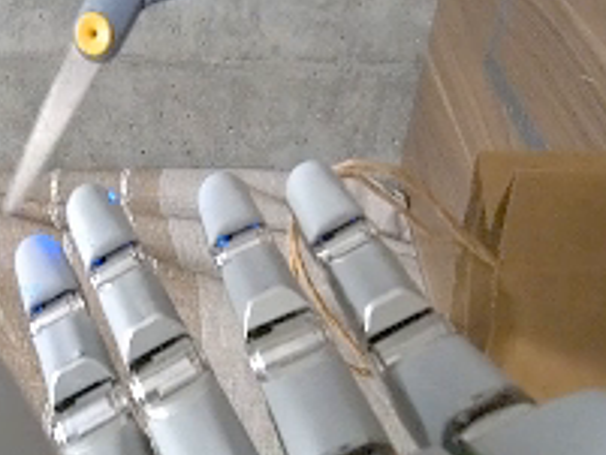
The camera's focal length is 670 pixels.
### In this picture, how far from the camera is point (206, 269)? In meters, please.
0.855 m

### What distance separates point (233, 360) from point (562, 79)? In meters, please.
0.377 m

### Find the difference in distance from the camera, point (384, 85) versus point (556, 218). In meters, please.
0.742 m

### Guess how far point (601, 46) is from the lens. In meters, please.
0.529 m

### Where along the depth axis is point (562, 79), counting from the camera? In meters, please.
0.581 m

